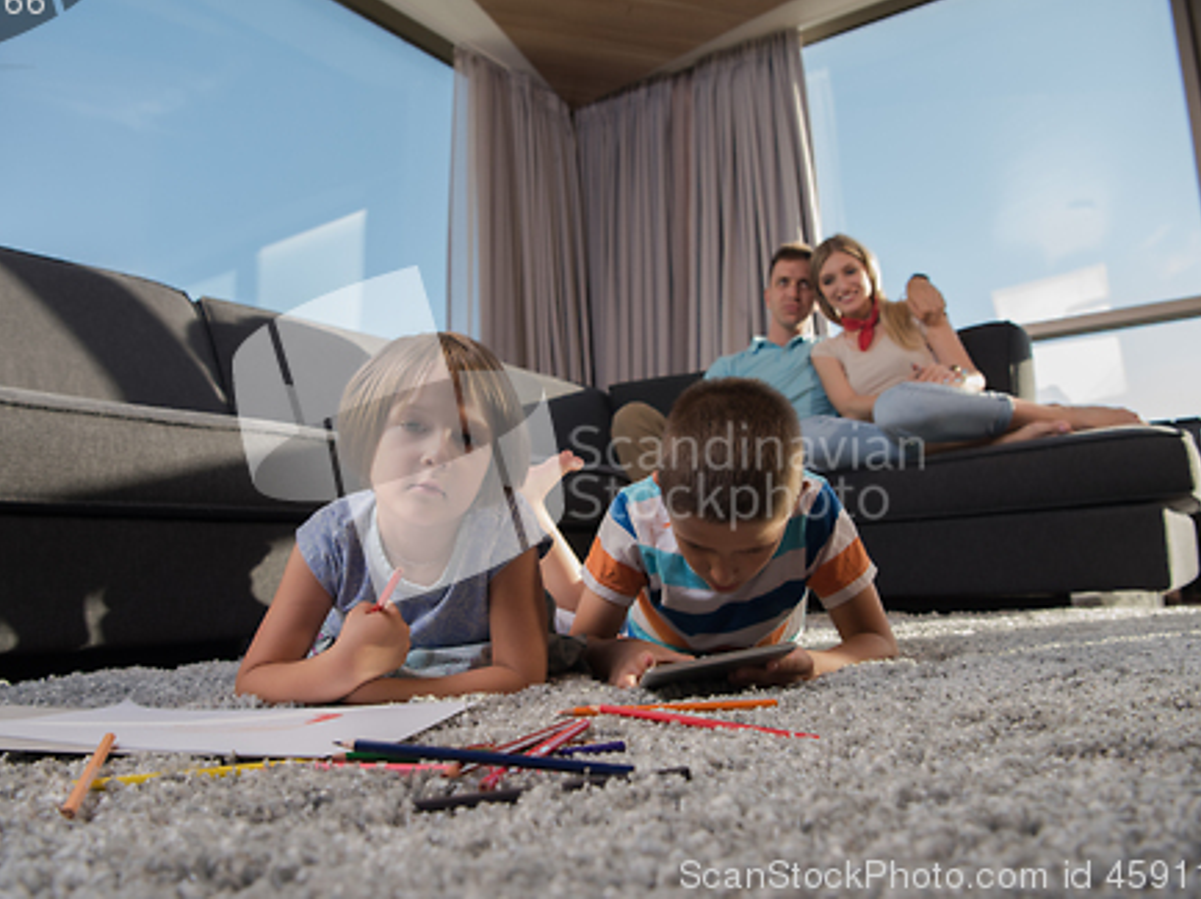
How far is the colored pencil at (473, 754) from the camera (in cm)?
43.2
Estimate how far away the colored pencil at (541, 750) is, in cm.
49.7
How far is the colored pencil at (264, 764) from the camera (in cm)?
45.2
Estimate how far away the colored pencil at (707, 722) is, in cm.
59.5
